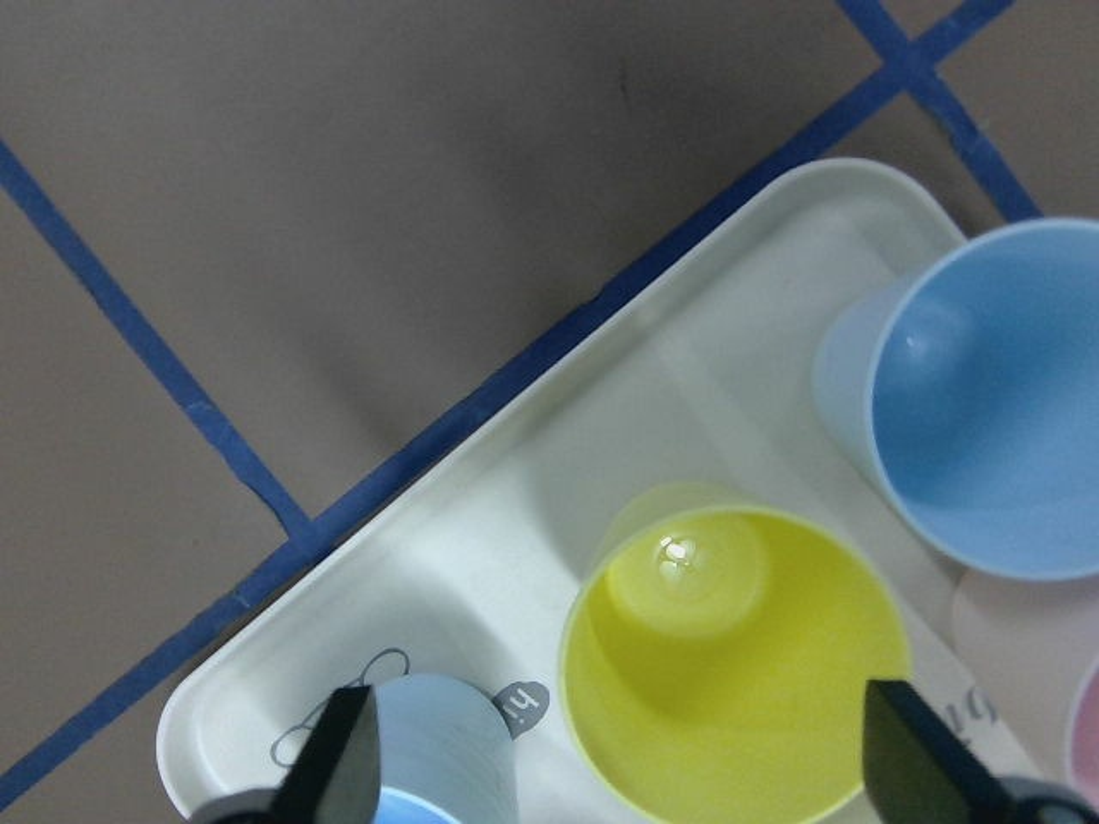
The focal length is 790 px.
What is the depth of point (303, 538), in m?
0.251
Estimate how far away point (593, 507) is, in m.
0.243
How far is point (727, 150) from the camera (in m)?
0.234
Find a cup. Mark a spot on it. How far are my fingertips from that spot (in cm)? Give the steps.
Where the fingertips would meet: at (615, 700), depth ≈ 16.0 cm
Cup: at (737, 660), depth ≈ 22.5 cm
Forward = object depth - fingertip depth = 22.5 - 16.0 = 6.5 cm
Right of the fingertips ≈ 3.9 cm
Down from the fingertips ≈ 1.2 cm
Distance = √(forward² + right² + down²) = √(6.5² + 3.9² + 1.2²) = 7.7 cm
